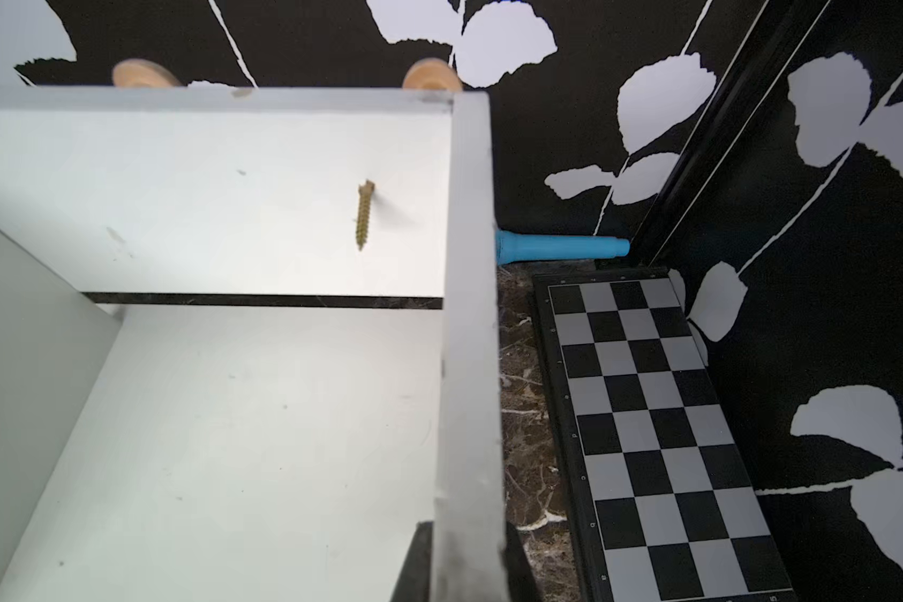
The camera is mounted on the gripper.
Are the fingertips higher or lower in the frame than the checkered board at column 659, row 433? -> In the frame, the fingertips appear lower than the checkered board at column 659, row 433.
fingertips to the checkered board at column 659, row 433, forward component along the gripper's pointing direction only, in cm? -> Looks like 23.1 cm.
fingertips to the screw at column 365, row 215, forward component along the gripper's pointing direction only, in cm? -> Looks like 7.0 cm.
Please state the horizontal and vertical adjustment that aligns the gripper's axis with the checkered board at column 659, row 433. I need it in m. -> Move the gripper 0.200 m to the right and 0.171 m down.
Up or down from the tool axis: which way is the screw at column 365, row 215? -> In the end effector's frame, the vertical direction toward the screw at column 365, row 215 is up.
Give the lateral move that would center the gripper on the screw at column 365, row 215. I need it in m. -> Probably 0.040 m to the left.
